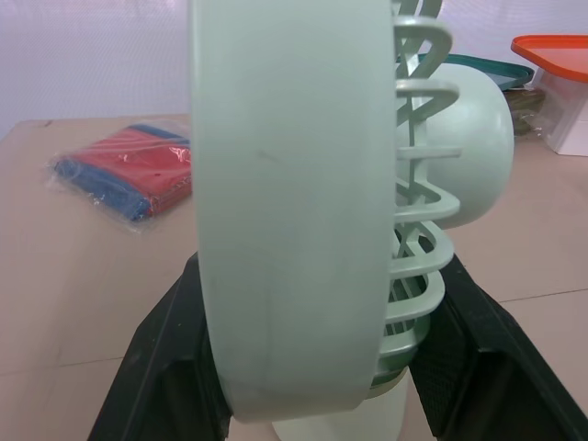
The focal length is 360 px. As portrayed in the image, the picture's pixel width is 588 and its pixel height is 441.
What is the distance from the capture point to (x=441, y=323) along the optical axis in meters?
0.064

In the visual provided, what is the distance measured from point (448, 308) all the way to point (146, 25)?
636 millimetres

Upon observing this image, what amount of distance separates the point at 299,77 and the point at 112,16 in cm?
61.8

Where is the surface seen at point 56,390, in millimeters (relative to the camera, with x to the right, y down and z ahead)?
(-142, 101, 210)

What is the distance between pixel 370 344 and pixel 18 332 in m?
0.273

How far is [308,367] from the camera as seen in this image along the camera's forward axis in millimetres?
59

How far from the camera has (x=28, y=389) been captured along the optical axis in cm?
21.0

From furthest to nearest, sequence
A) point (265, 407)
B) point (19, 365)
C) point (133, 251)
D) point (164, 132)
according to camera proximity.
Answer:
point (164, 132)
point (133, 251)
point (19, 365)
point (265, 407)

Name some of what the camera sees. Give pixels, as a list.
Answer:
- cage [295,201]

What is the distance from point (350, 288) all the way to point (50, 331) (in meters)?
0.261

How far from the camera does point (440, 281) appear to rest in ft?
0.214

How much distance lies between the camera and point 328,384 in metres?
0.061

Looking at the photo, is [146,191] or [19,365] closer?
[19,365]

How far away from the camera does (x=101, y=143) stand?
41.9 cm

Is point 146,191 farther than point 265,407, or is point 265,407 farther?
point 146,191

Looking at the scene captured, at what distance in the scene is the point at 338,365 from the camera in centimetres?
5.9

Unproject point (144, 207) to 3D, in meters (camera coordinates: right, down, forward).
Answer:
(-0.132, -0.011, 0.314)

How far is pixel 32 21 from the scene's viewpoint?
1.690 feet
